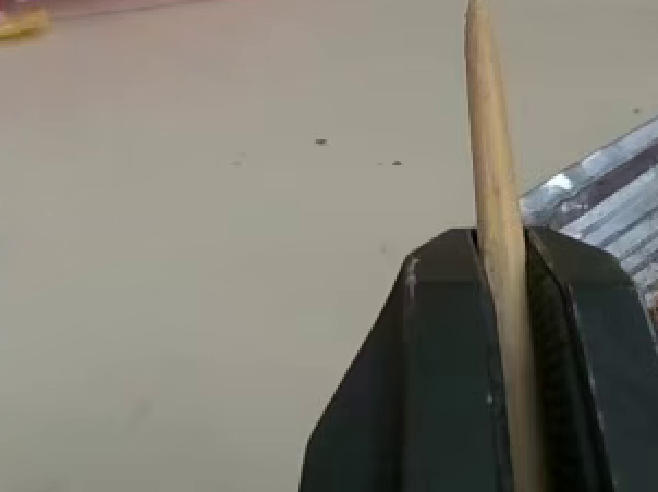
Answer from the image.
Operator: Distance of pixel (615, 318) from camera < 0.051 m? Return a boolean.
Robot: False
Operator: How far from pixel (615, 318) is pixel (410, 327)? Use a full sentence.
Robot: Taking depth into account, pixel (410, 327) and pixel (615, 318) are 0.018 m apart.
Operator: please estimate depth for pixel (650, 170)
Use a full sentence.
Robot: In camera coordinates, pixel (650, 170) has a depth of 0.273 m.
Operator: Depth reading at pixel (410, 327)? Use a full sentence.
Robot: The camera is separated from pixel (410, 327) by 0.073 m.
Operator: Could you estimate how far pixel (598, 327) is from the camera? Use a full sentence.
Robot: Seen from the camera, pixel (598, 327) lies at a depth of 0.071 m.
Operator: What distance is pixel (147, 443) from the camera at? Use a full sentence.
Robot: Pixel (147, 443) lies at roughly 0.180 m from the camera.
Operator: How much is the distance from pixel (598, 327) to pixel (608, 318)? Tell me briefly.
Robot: Straight-line distance, pixel (598, 327) to pixel (608, 318): 0.002 m.
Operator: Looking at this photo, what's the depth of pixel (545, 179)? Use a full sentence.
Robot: In this image, the depth of pixel (545, 179) is roughly 0.264 m.
